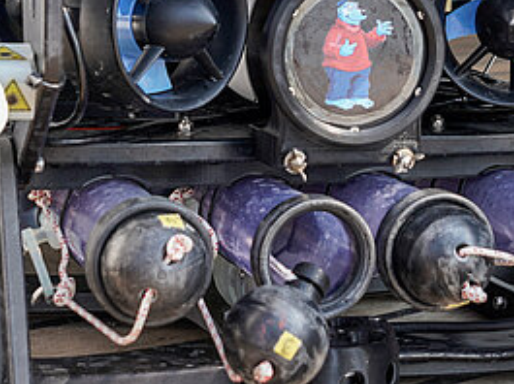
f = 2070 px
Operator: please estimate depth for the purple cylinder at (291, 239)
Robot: ~1.67 m
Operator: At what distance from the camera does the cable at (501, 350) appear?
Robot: ~1.77 m
